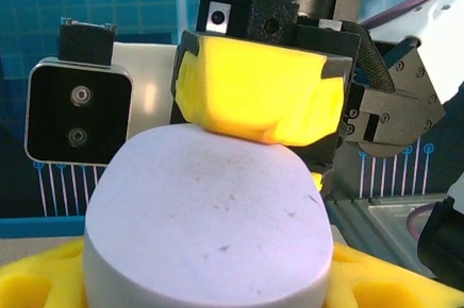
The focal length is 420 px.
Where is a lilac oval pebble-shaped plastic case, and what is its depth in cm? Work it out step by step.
Position in the image: (204, 242)
Edges: (85, 244), (332, 244)
Apparent size = 332 - 85 = 247 px
Actual size ≈ 3.7 cm
Distance = focal length × actual size / apparent size = 420 × 3.7 / 247 = 6.3 cm
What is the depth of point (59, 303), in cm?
6.2
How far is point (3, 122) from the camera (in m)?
0.660
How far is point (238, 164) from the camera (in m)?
0.079
